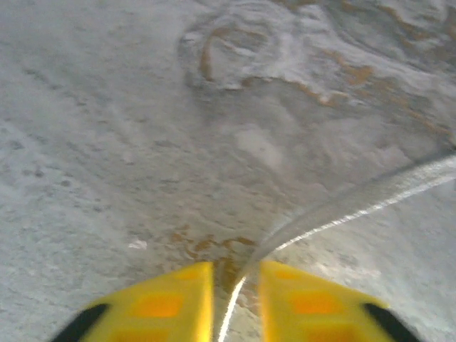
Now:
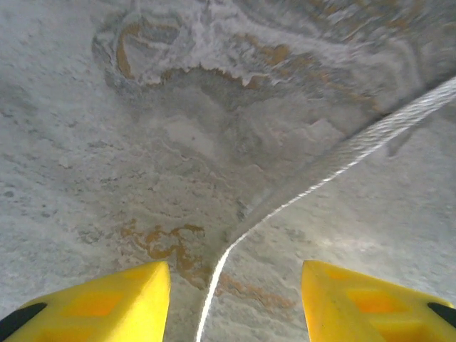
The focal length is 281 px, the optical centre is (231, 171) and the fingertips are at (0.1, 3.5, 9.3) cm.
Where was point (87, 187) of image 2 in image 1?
[146, 186]
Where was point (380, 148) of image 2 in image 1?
[449, 182]
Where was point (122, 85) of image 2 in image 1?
[201, 87]
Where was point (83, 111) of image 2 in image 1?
[156, 108]
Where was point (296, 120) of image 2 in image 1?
[368, 144]
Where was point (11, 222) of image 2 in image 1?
[61, 212]
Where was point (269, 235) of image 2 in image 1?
[321, 258]
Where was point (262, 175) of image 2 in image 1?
[326, 196]
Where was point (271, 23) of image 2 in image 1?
[360, 43]
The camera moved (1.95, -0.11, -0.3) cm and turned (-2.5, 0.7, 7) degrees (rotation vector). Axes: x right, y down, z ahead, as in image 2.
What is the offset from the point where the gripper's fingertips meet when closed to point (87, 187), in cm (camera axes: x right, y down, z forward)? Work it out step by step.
In image 1: (146, 186)
Lens distortion: small
With the camera's turn undone = (146, 186) rotated by (2.5, -0.7, -7) degrees = (144, 184)
Shift in x = 144 - 87 = 57 px
Pixels from centre = 144 - 231 = -87 px
Depth = (focal length * move right - pixels from centre * move ahead) / shift = (281 * 1.95 - (-87) * (-0.3)) / 57 = (547.95 - 26.1) / 57 = 521.85 / 57 = 9.2 cm
Right of the camera = (x - centre x) * depth / focal length = (87 - 231) * 9.2 / 281 = -4.7 cm
Down from the camera = (y - centre y) * depth / focal length = (187 - 171) * 9.2 / 281 = 0.5 cm
Offset = (right, down, depth) - fingertips = (-4.7, 0.5, 9.2) - (0.1, 3.5, 9.3) = (-4.8, -3.0, -0.1) cm
Between the fingers? no
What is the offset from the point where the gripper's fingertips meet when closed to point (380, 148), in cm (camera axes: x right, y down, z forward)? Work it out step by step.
In image 1: (449, 182)
Lens distortion: small
With the camera's turn undone = (449, 182) rotated by (2.5, -0.7, -7) degrees = (443, 143)
Shift in x = 443 - 380 = 63 px
Pixels from centre = 443 - 231 = 212 px
Depth = (focal length * move right - pixels from centre * move ahead) / shift = (281 * 1.95 - 212 * (-0.3)) / 63 = (547.95 - (-63.6)) / 63 = 611.55 / 63 = 9.7 cm
Right of the camera = (x - centre x) * depth / focal length = (380 - 231) * 9.7 / 281 = 5.1 cm
Down from the camera = (y - centre y) * depth / focal length = (148 - 171) * 9.7 / 281 = -0.8 cm
Offset = (right, down, depth) - fingertips = (5.1, -0.8, 9.7) - (0.1, 3.5, 9.3) = (5.0, -4.3, 0.4) cm
Between the fingers? no
